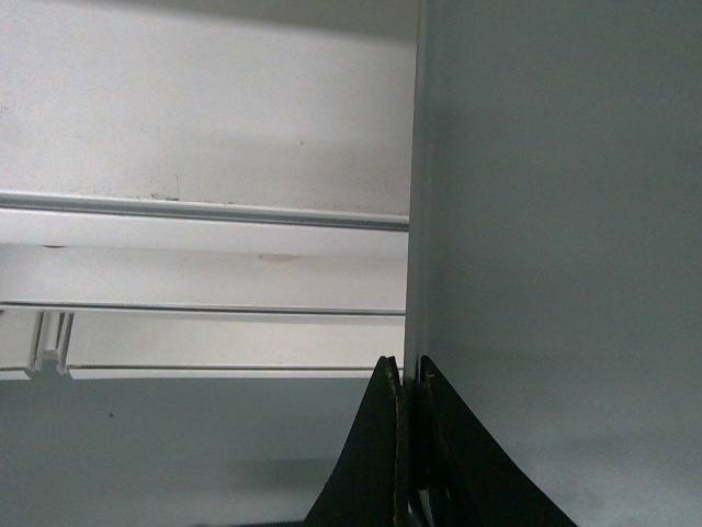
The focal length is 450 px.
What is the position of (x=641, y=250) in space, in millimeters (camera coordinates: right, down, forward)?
(78, -6, 123)

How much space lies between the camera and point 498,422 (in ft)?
0.344

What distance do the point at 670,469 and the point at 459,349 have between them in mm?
64

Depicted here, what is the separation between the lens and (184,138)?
0.265m

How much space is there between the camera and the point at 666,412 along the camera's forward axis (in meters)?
0.115

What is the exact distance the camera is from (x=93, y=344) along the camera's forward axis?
69.9cm

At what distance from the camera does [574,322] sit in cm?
11.6

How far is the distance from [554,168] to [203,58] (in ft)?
0.822

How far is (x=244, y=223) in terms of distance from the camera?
0.848 feet

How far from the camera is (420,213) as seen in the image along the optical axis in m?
0.112

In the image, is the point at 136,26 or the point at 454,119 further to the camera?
the point at 136,26

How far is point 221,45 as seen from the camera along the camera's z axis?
291 mm

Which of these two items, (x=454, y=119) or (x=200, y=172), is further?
(x=200, y=172)

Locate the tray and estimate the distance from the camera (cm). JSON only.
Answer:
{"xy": [559, 219], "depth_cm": 12.1}

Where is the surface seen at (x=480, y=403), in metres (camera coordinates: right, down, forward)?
(0.028, 0.031, 0.104)

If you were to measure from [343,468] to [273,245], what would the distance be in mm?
222

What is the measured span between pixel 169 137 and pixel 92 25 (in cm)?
9.7

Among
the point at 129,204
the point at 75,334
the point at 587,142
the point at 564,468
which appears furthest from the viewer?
the point at 75,334
